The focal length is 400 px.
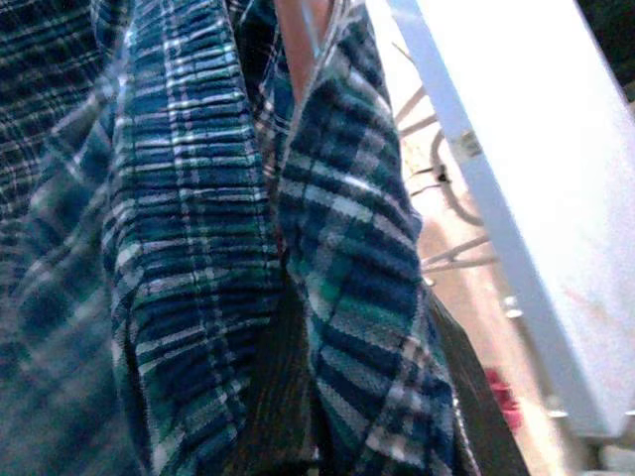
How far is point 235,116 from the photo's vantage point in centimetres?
9.2

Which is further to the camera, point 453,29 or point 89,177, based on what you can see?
point 453,29

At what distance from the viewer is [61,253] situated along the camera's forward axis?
107 mm

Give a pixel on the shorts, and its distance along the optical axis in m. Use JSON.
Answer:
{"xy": [198, 247], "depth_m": 0.082}

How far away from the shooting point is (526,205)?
49.5cm

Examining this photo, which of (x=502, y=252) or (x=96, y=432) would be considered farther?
(x=502, y=252)

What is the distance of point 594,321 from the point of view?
0.51m

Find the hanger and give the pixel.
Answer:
[298,39]

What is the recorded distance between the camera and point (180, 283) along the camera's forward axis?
0.08 meters

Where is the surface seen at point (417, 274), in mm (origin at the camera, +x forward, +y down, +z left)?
(58, 6, -14)

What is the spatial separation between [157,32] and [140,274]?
0.06 meters

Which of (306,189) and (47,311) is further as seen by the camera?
(47,311)

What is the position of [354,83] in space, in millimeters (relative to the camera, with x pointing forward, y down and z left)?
(62, -23, -6)

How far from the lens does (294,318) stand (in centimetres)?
6.7

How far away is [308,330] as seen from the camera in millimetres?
61

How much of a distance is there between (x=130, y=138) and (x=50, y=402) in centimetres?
6.4

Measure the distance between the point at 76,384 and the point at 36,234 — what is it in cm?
4.5

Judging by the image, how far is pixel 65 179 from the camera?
115 mm

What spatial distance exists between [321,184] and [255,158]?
0.03 m
